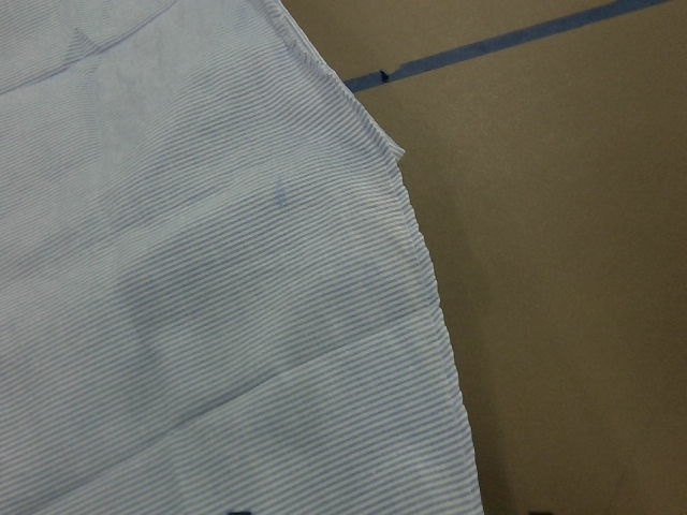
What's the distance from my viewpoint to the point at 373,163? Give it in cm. Estimated at 23.6 centimeters.
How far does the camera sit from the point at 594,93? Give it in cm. Roughly 25.5 centimeters from the viewpoint.
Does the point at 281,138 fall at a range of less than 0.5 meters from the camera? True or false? True
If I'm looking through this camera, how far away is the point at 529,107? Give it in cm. 25.8 centimeters or so.
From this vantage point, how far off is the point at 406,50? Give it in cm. 28.5 centimeters.
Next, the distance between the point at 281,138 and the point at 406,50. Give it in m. ~0.097 meters
